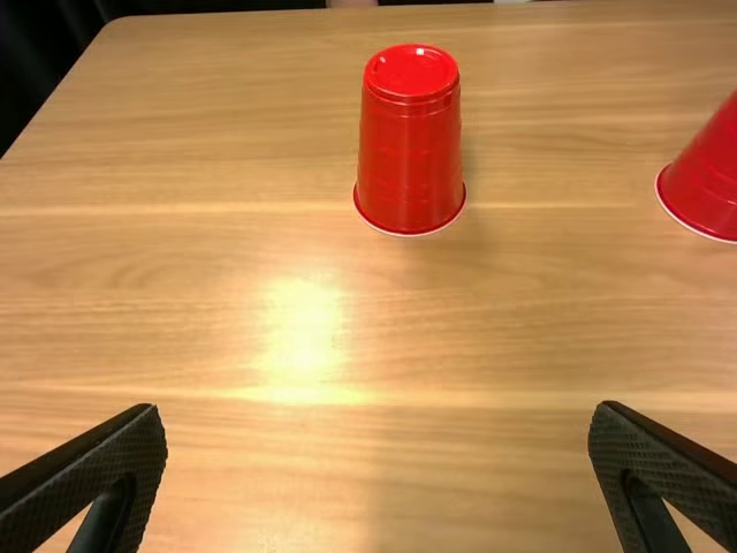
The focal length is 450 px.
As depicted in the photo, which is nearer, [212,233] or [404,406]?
[404,406]

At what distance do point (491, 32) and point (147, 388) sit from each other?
0.52 metres

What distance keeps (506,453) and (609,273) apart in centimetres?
15.7

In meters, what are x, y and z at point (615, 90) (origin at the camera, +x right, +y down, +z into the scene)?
(0.248, -0.188, 0.454)

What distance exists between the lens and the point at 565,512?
9.51 inches

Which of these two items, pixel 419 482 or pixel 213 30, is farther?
pixel 213 30

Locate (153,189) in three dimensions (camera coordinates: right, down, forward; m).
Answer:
(-0.198, -0.077, 0.406)

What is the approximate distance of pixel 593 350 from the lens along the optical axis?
0.965ft

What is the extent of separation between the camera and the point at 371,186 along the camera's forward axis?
34.1 centimetres

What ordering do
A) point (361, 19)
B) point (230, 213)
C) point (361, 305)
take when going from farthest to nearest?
point (361, 19) > point (230, 213) > point (361, 305)

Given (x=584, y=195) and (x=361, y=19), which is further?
(x=361, y=19)

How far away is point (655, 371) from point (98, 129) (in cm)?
54.1

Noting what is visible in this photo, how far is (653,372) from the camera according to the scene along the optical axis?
284 millimetres

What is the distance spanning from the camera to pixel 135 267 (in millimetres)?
355

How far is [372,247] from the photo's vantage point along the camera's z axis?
35.4cm

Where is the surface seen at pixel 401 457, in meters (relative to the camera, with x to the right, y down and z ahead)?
(0.017, 0.107, 0.262)

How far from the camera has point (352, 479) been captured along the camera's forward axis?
0.843 feet

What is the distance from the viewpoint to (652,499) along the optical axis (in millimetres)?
67

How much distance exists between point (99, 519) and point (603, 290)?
328 mm

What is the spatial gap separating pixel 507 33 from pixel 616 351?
1.339 ft

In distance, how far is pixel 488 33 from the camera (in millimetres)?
529

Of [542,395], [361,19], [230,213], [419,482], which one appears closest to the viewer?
[419,482]

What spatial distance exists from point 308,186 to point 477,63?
9.86 inches
